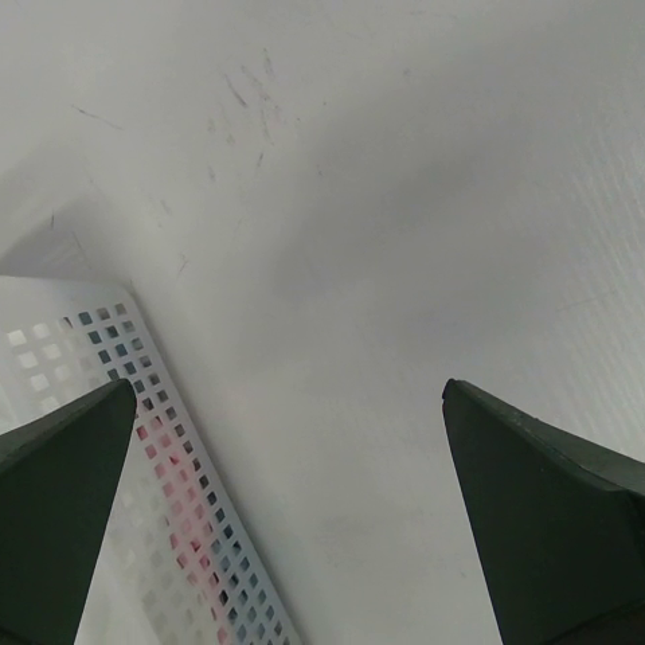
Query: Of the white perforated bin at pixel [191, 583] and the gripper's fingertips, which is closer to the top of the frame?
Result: The gripper's fingertips are closer to the top edge than the white perforated bin at pixel [191, 583].
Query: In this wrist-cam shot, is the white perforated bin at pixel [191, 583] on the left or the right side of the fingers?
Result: I'm going with left.
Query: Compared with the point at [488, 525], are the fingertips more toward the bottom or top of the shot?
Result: The fingertips are closer to the top edge than the point at [488, 525].
